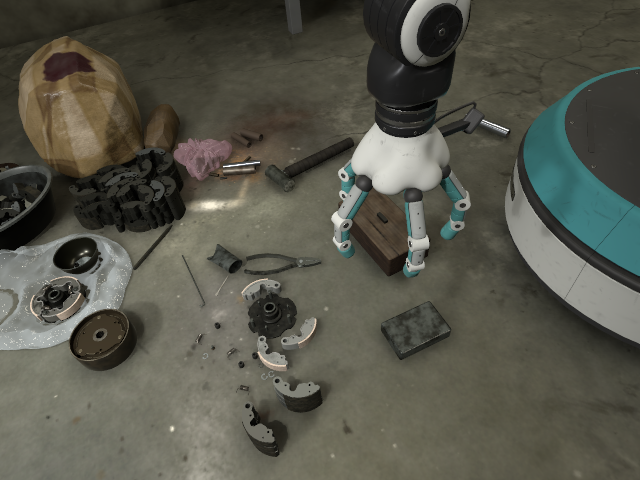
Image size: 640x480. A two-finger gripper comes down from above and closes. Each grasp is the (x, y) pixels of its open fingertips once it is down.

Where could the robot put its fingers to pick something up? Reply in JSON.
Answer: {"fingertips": [[244, 443], [269, 423]]}

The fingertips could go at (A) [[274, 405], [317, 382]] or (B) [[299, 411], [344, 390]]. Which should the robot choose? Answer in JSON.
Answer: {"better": "A", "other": "slips"}

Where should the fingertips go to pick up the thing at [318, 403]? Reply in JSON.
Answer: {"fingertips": [[290, 418], [302, 378]]}

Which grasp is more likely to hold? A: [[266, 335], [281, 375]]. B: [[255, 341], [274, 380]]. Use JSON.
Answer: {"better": "A", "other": "slips"}

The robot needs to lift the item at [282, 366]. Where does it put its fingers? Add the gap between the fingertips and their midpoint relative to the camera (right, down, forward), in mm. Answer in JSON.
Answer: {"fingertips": [[259, 368], [279, 349]], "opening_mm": 50, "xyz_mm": [-92, 218, 813]}

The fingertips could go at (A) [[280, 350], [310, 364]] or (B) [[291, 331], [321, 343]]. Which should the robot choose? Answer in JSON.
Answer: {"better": "B", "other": "slips"}

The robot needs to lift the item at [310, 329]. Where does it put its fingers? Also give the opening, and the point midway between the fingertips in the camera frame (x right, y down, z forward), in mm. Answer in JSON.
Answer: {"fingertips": [[295, 330], [311, 347]], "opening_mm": 48, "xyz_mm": [-32, 186, 835]}

